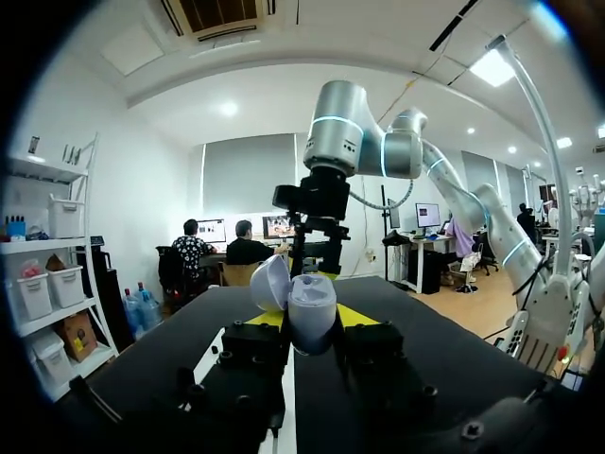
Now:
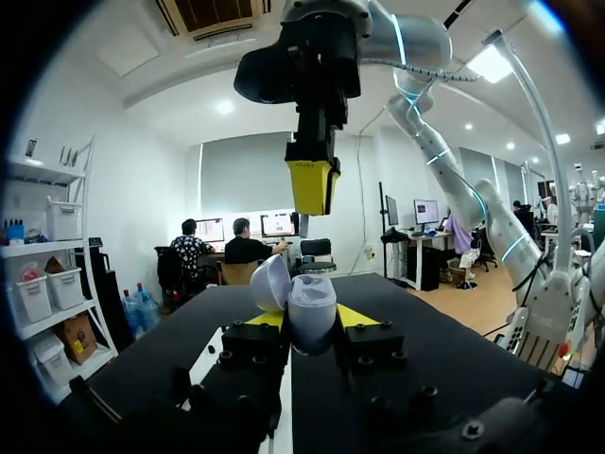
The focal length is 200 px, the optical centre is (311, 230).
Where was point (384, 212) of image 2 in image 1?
[386, 215]
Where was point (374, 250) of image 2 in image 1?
[376, 253]
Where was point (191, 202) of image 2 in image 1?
[193, 203]
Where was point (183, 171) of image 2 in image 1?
[186, 171]
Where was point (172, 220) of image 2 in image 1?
[174, 220]
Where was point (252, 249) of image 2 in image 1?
[254, 250]
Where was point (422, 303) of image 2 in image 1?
[422, 305]
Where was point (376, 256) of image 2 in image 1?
[377, 259]
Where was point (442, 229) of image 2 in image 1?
[444, 232]
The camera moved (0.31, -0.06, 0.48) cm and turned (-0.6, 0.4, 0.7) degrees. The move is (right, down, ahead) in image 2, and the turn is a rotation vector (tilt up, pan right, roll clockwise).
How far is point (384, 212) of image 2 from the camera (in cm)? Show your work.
In image 1: (386, 215)
Lens distortion: small
Without the rotation = (386, 215) rotated by (0.6, -0.4, -0.7) degrees = (384, 212)
Shift in x = 384 - 384 = 0 px, too small to triangulate
Depth ≈ 237.2 cm
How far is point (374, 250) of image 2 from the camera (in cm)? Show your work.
In image 1: (376, 253)
Lens distortion: small
Without the rotation = (376, 253) rotated by (0.6, -0.4, -0.7) degrees = (375, 250)
Shift in x = 375 - 374 = 1 px, too small to triangulate
Depth ≈ 301.1 cm
